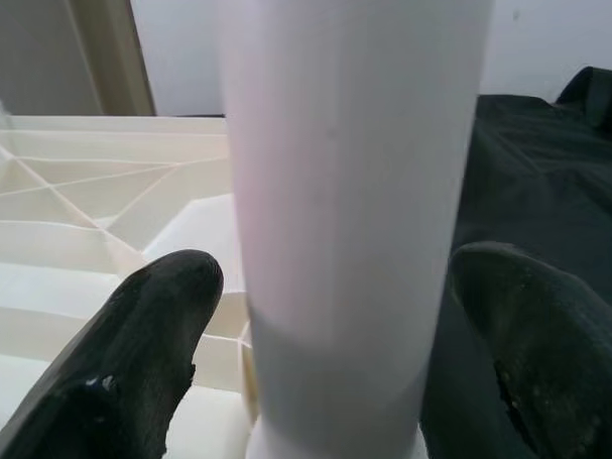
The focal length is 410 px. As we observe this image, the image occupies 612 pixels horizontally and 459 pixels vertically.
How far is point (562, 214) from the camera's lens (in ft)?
0.791

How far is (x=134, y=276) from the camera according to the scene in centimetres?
8.1

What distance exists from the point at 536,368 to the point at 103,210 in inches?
11.63

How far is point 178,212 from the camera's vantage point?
303 mm

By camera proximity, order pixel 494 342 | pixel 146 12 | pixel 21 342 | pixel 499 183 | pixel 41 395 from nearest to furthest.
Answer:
pixel 41 395 < pixel 494 342 < pixel 21 342 < pixel 499 183 < pixel 146 12

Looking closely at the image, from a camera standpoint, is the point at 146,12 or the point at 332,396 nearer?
the point at 332,396

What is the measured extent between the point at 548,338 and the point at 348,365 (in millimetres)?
33

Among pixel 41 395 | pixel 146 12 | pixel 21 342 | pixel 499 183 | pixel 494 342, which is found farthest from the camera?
pixel 146 12

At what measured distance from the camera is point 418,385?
0.079 m

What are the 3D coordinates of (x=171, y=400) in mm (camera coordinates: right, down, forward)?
(-24, 30, 71)

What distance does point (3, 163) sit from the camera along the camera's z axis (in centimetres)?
34.3

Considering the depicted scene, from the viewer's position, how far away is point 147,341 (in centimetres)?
6.6

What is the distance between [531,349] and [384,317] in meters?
0.028

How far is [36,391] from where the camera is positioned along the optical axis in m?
0.058

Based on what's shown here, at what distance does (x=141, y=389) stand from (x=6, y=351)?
0.521 ft

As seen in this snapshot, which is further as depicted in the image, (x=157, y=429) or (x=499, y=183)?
(x=499, y=183)

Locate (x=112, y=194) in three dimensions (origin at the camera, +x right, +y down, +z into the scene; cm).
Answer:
(-14.5, -2.7, 30.2)

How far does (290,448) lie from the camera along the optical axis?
83 millimetres

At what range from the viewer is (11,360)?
17.3 cm

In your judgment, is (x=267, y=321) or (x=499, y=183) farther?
(x=499, y=183)

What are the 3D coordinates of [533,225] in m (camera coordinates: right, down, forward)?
(0.133, -0.002, 0.236)

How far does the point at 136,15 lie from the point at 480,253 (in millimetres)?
574

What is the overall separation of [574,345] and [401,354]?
2.6 cm
